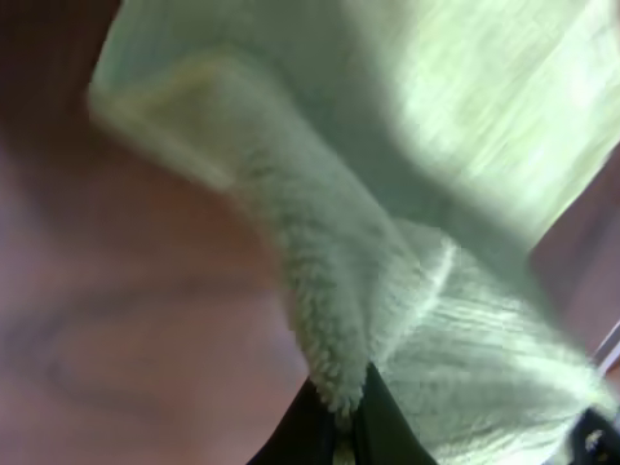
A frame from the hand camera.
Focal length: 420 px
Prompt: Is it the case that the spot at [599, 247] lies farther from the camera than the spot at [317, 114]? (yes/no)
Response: yes

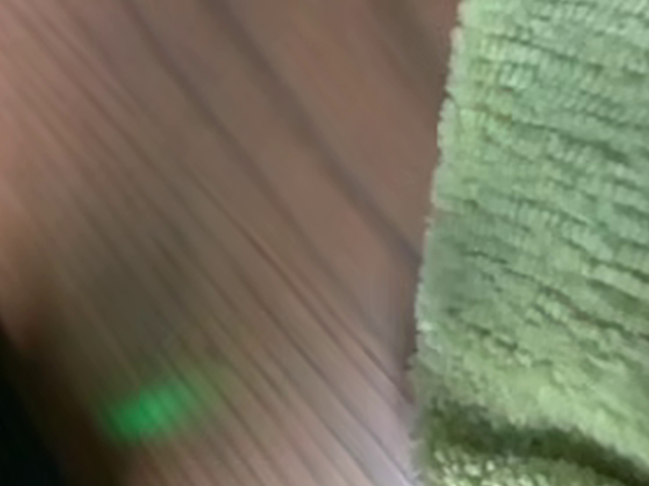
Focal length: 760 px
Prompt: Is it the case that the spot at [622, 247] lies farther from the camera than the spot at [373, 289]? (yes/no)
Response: no

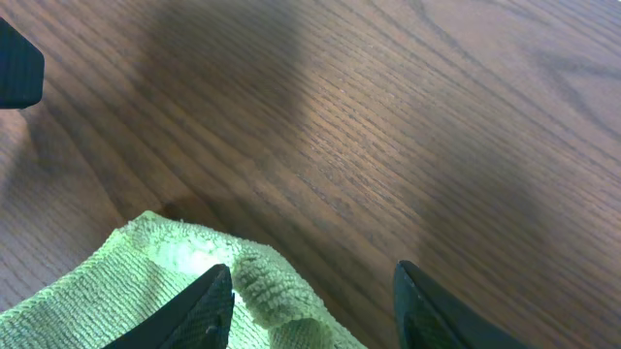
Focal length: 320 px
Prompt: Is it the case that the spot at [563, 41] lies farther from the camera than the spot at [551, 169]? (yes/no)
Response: yes

